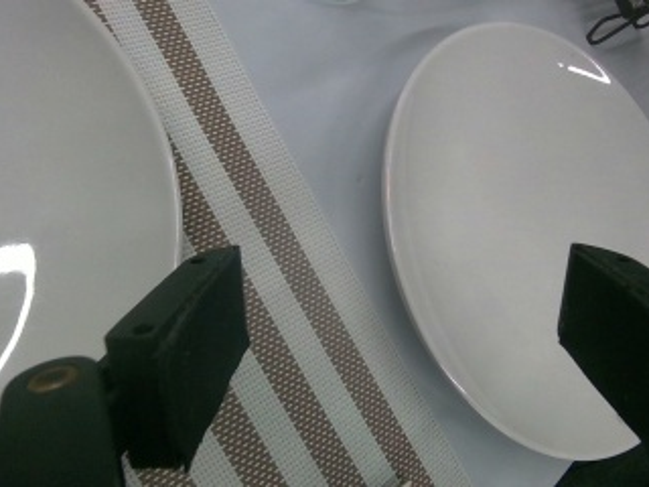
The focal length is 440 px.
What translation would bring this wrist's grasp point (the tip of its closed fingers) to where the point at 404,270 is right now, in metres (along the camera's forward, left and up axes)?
(0.043, -0.010, -0.002)

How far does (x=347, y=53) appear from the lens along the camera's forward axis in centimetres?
19.4

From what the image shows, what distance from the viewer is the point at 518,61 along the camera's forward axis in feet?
0.702

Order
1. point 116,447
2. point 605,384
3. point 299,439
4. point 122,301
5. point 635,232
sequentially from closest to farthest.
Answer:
1. point 116,447
2. point 605,384
3. point 122,301
4. point 299,439
5. point 635,232

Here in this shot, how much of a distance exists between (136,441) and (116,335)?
0.017m

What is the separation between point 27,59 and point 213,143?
0.188 ft

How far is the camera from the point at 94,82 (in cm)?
13.8

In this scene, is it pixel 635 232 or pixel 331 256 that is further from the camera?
pixel 635 232

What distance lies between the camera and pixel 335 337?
16.5 centimetres

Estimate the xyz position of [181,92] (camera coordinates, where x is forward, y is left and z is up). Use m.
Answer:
(0.161, 0.051, 0.054)

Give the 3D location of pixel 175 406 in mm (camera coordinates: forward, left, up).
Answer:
(66, 22, -24)

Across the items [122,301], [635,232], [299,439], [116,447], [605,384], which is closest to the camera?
[116,447]

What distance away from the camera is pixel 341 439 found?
158mm

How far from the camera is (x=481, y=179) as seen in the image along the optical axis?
0.200 metres

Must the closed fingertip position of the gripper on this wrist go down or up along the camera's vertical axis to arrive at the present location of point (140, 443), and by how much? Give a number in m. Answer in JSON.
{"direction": "down", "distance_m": 0.022}

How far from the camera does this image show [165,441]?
0.067 metres

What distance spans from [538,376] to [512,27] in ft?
0.542

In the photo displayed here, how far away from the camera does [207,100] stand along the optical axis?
0.541 feet

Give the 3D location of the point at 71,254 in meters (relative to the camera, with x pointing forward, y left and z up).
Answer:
(0.134, 0.073, -0.003)

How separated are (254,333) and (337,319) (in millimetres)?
32

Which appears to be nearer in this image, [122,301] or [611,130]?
[122,301]

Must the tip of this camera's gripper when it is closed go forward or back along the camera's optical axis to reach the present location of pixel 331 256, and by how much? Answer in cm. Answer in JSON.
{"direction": "forward", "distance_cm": 5.9}

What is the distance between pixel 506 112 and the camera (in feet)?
0.700

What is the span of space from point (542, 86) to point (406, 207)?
0.121m

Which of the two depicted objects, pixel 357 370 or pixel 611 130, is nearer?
pixel 357 370

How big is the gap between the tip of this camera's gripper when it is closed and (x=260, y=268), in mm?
63

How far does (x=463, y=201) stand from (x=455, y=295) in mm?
44
